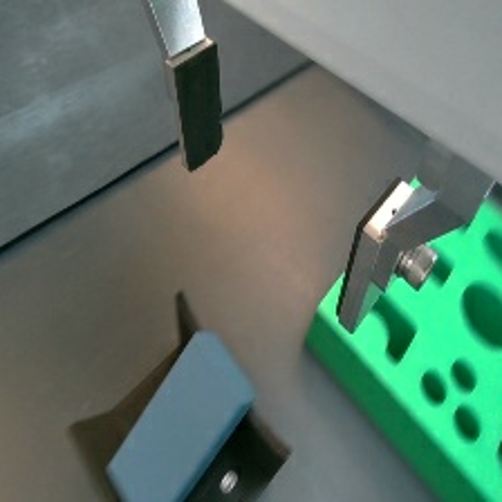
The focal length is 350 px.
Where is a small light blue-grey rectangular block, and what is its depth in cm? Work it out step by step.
Pixel: (205, 395)
Endpoints: (144, 414), (211, 459)
Apparent span = √((211 - 144)² + (459 - 414)²) = 81 px
Physical span ≈ 5.3 cm
Distance = focal length × physical span / apparent span = 350 × 5.3 / 81 = 22.9 cm
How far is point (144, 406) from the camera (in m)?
0.295
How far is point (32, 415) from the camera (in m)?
0.287
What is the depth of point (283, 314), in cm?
35.6
